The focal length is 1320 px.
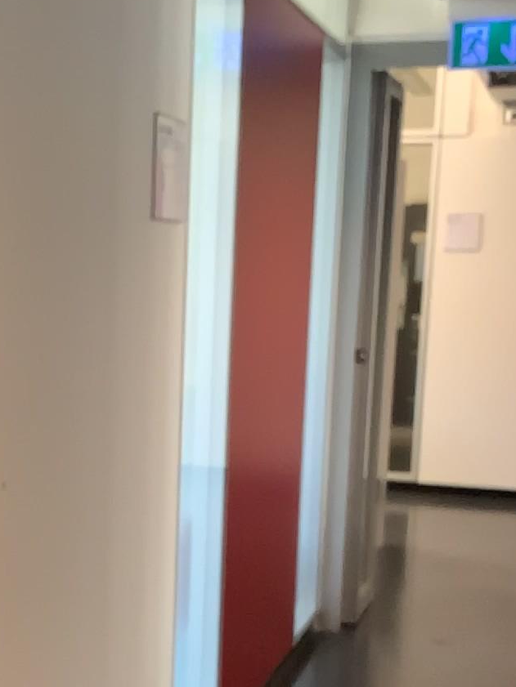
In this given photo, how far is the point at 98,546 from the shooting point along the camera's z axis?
2592 millimetres

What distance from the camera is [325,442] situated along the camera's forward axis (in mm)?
4899

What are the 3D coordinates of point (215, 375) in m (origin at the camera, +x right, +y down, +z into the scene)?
(-0.11, 0.08, 3.45)

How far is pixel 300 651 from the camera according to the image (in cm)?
480

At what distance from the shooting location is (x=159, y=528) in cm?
302

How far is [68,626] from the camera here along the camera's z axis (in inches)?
95.7

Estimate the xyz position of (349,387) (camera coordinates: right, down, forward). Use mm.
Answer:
(346, 169, 5057)

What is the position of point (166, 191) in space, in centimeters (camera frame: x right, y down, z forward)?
(-20, -33, 295)

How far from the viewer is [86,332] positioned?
2468mm

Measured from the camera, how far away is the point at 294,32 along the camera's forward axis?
3882 mm

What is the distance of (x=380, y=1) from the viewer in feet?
16.2

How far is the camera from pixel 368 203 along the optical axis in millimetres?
5134
